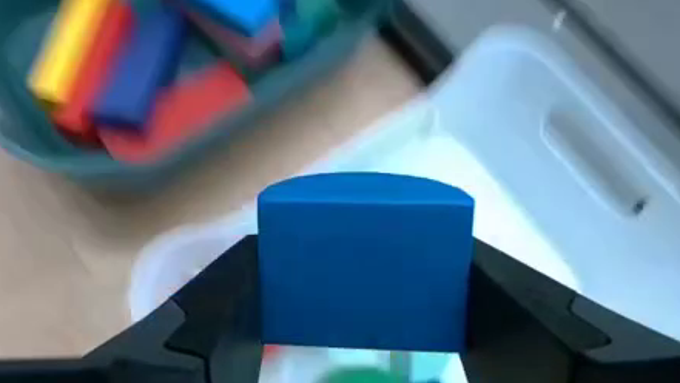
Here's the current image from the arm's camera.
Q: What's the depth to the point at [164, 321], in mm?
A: 66mm
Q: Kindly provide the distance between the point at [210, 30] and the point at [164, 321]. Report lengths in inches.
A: 8.4in
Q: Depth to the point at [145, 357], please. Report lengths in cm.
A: 5.8cm
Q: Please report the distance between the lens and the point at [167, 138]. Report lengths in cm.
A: 23.3cm
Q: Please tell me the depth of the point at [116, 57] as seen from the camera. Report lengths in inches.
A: 9.1in
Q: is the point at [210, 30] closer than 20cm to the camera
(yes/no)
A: no
